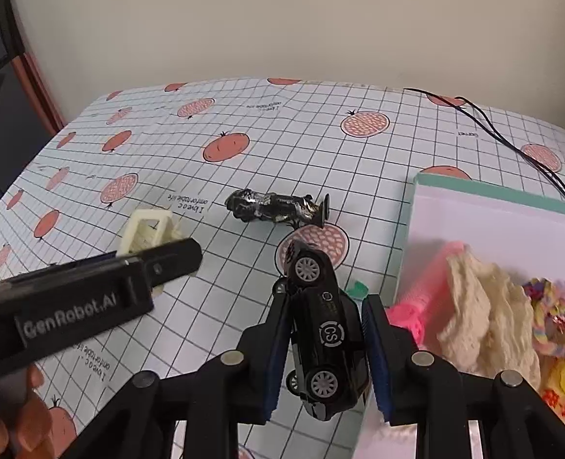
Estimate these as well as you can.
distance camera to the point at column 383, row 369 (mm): 74
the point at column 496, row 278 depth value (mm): 159
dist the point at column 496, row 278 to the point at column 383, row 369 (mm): 141
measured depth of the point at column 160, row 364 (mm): 228
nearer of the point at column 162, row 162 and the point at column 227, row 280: point at column 227, row 280
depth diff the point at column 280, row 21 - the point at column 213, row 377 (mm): 380
